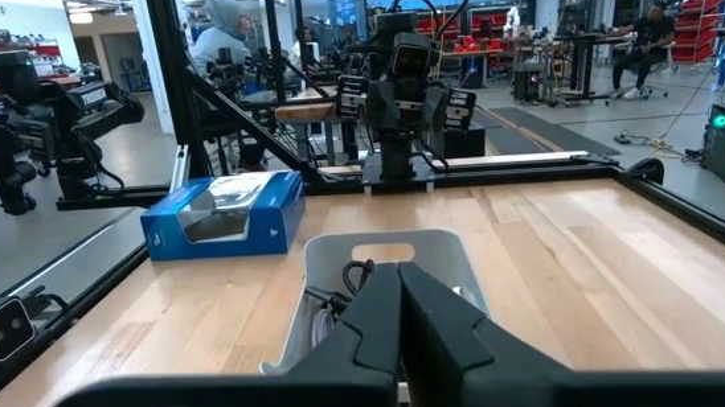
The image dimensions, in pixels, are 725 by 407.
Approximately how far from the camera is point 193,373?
36.3 cm

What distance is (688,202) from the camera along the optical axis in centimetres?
59.0

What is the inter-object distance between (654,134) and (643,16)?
1.851 metres

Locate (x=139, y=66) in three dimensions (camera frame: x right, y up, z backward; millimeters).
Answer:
(-2479, 1520, -4785)

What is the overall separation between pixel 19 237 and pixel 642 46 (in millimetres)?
5827

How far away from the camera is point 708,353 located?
1.109 ft

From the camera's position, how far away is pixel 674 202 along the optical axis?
59.4 cm

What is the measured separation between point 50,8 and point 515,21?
4.770 meters

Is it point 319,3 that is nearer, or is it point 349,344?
point 349,344

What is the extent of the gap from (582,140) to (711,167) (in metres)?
0.860

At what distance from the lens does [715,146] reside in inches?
118.39

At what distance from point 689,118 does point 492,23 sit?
2195 mm

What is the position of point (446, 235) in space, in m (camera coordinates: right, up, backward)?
(0.075, -0.029, -0.387)

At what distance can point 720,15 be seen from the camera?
4.279m

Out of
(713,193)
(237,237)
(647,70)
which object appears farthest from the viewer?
(647,70)

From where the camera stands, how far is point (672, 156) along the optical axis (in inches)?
128.69

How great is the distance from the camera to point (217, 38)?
258.6 centimetres

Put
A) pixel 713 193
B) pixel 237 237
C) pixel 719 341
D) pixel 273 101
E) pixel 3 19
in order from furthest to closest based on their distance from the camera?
pixel 3 19 > pixel 713 193 > pixel 273 101 > pixel 237 237 > pixel 719 341

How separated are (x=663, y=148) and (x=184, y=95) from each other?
143.39 inches

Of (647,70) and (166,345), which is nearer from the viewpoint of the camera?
(166,345)

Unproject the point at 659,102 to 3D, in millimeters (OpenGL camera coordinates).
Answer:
(3131, 1068, -4524)

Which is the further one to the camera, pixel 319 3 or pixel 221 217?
pixel 319 3

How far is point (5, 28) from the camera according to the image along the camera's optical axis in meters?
3.886
